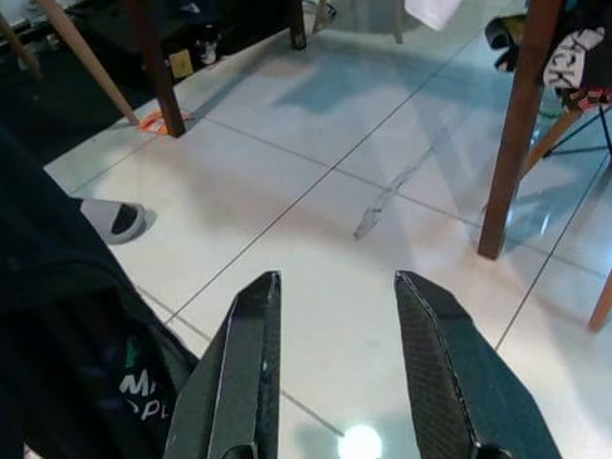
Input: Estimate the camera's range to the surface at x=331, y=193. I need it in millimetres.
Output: 1218mm
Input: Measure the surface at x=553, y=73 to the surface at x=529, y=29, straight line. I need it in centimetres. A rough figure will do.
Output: 7cm
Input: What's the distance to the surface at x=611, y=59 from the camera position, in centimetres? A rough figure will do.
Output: 65cm
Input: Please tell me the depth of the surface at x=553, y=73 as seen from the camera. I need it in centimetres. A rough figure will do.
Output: 71cm
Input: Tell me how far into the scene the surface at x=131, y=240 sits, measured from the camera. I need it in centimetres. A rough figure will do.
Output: 118cm
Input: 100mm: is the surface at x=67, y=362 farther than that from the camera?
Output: yes
